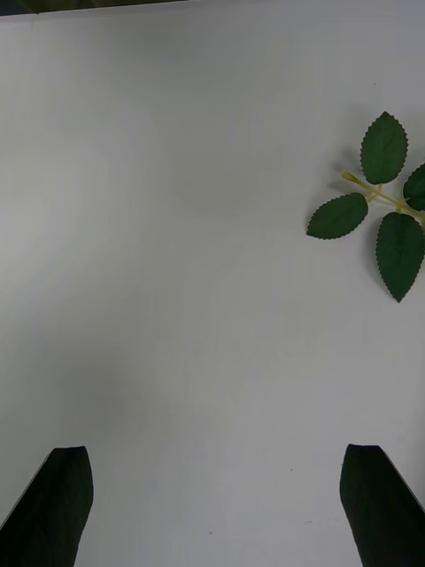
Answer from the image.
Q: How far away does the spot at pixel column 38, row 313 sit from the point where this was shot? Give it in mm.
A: 341
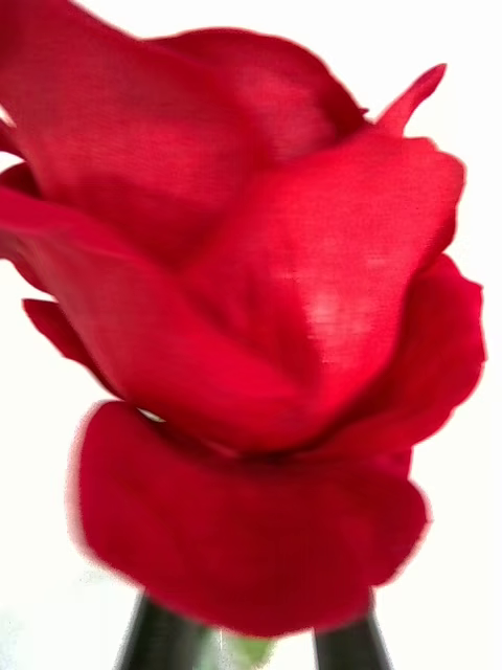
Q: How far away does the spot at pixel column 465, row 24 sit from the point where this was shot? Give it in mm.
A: 111
